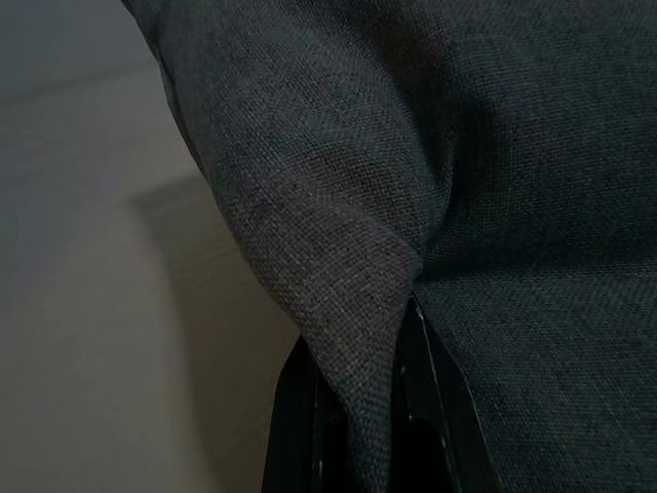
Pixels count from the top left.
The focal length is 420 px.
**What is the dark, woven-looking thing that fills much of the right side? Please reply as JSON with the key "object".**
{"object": "dark grey fabric"}

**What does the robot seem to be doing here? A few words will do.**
Gripping a piece of fabric

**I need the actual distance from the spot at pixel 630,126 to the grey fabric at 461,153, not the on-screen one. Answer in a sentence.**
Between the spot at pixel 630,126 and the grey fabric at 461,153, the distance is 3.2 cm.

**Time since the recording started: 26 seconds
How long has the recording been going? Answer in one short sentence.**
The recording has been going for 26 seconds.

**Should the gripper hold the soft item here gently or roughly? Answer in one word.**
Gently

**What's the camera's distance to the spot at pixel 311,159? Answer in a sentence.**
The depth of the spot at pixel 311,159 is 8.0 cm.

